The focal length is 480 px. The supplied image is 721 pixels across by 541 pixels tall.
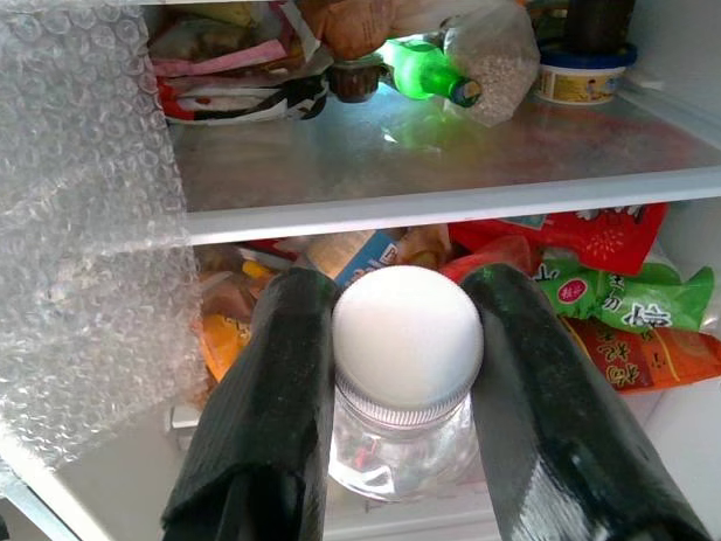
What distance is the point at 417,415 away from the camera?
0.262 ft

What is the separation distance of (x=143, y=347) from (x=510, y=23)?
0.479 metres

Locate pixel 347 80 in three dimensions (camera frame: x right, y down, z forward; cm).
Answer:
(-1.5, -22.0, 54.5)

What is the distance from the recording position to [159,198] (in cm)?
27.9

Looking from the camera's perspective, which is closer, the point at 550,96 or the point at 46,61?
the point at 46,61

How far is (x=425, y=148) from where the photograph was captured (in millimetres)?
455

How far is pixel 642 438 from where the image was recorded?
6.1cm

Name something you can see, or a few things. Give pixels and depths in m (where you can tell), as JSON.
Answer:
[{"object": "white-capped clear bottle", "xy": [406, 369]}, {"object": "free shelf", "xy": [456, 166], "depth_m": 0.423}]

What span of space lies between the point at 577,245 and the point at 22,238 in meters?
0.423

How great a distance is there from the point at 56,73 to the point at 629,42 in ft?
1.981

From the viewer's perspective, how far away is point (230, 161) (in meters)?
0.444

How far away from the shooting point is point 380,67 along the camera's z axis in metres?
0.555

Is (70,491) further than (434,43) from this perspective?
No

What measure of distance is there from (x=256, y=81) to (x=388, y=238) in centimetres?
21.6

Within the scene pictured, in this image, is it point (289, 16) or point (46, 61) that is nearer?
point (46, 61)

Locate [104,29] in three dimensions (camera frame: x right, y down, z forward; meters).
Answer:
(-0.121, -0.114, 0.223)

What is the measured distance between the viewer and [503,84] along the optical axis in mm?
492

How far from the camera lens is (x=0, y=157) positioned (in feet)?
0.663
